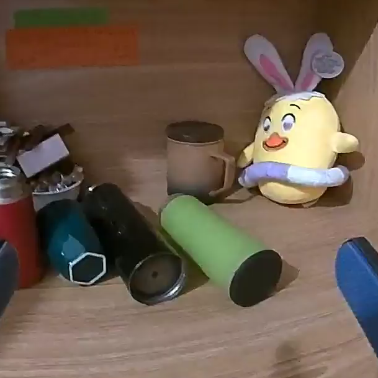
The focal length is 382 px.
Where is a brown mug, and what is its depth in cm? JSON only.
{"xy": [195, 160], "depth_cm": 56.6}
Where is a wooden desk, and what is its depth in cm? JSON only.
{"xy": [117, 365], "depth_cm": 28.2}
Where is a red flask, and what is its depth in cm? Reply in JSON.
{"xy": [11, 222], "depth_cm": 35.2}
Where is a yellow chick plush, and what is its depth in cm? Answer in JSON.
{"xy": [297, 148], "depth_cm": 54.0}
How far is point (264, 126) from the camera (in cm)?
59.9
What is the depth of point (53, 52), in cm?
56.1
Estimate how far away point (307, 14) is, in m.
0.643
